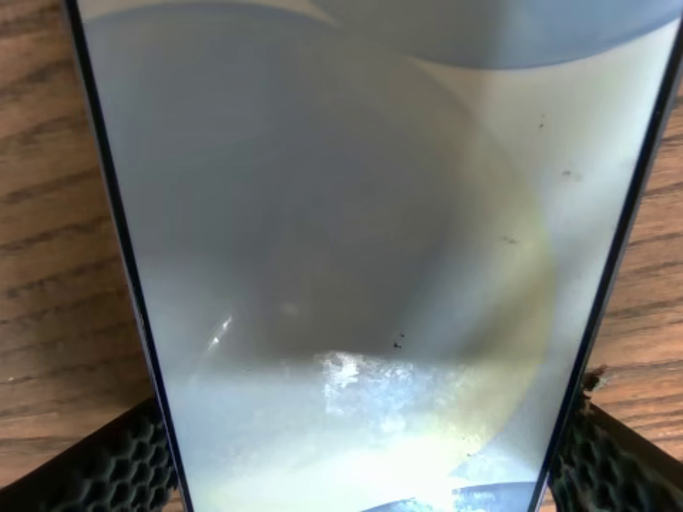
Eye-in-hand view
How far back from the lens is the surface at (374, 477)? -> About 9.1 cm.
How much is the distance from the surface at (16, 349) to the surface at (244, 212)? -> About 5.8 cm.
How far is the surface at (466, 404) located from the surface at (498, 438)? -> About 1.1 cm.
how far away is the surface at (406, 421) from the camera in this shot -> About 8.5 cm.
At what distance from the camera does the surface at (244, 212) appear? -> About 6.8 cm.
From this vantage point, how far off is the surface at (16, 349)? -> About 8.9 cm.
